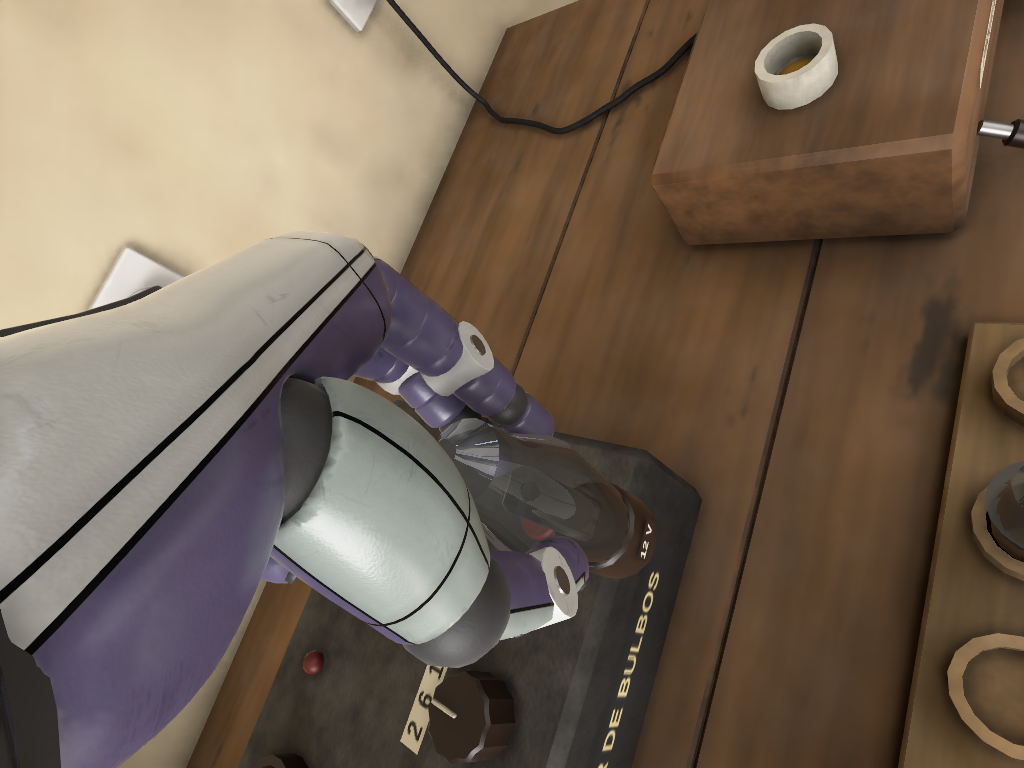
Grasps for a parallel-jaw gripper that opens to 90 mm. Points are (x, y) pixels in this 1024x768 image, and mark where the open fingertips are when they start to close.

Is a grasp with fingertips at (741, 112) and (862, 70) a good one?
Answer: Yes

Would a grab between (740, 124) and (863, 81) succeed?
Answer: No

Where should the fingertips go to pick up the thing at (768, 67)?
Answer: [[743, 100], [858, 48]]

